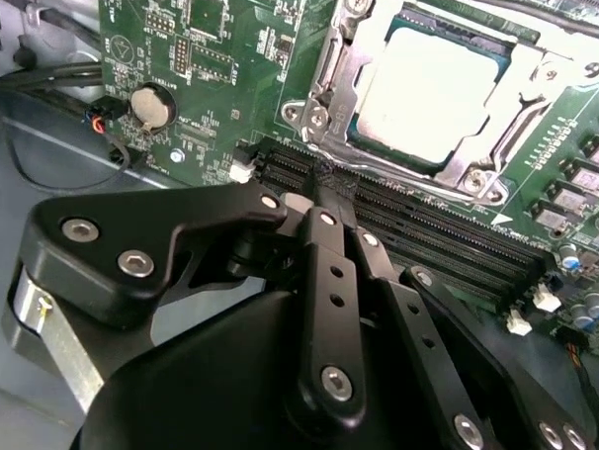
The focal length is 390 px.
Question: What is the distance between the camera and the motherboard at pixel 217,72?
Answer: 17.0 cm

Question: What is the distance between the camera and the spot at pixel 10,228?
Answer: 16.9 cm

Question: What is the distance between the camera and the spot at pixel 557,288?
Answer: 16.4 cm

